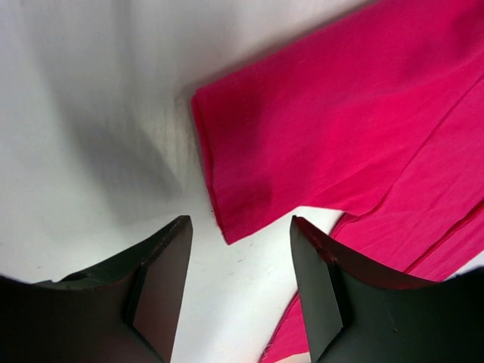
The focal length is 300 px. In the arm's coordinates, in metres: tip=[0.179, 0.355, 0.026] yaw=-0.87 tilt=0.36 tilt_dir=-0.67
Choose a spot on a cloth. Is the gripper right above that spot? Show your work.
Cloth: at (358, 121)
Spot straight below the gripper: (231, 204)
Error right in the picture ≈ 0.069 m
Error up in the picture ≈ 0.035 m
Picture right, in the arm's axes = (cos(yaw), sin(yaw)) = (cos(-0.87), sin(-0.87)) = (0.645, -0.764)
Picture up, in the arm's axes = (-sin(yaw), cos(yaw)) = (0.764, 0.645)
Move = error right × picture right + error up × picture up = 0.069 × (0.645, -0.764) + 0.035 × (0.764, 0.645) = (0.071, -0.030) m
New position = tip + move = (0.179, 0.355) + (0.071, -0.030) = (0.250, 0.325) m
Length of the move = √(0.071² + (-0.030)²) = 0.077 m
Lined up (within 0.02 m)? 0.077 ≥ 0.02, so no
